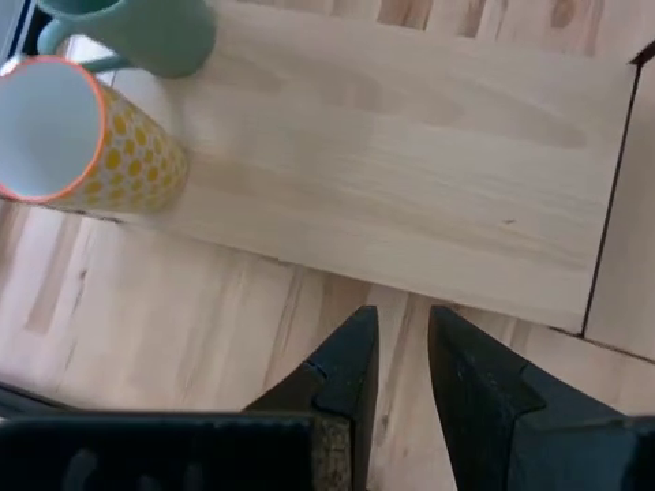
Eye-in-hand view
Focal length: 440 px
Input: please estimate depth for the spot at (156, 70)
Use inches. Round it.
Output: 14 inches
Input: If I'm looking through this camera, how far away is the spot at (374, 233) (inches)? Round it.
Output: 13 inches
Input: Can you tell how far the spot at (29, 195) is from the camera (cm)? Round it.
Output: 27 centimeters
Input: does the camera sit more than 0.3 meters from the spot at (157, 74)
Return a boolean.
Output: true
